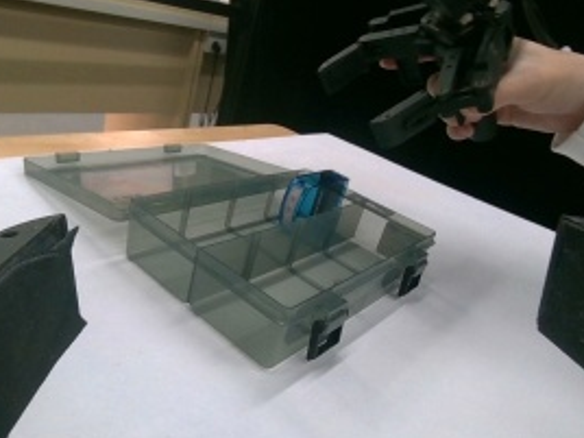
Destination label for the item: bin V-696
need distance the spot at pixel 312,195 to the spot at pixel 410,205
0.203 meters
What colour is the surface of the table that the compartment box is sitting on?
White
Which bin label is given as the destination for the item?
The item should go to bin V-696.
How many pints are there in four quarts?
Eight pints
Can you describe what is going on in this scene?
An open, see-through plastic organiser with dividers sits on a white tabletop, with a shiny item in one of its compartments. At the upper right, a person's hand is holding or wearing a black mechanical device. Dark gripper parts show at the left and right edges, and a wall with a socket is in the background.
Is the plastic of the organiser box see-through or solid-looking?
See-through, with a smoky tint
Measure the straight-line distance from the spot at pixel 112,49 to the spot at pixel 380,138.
1.474 meters
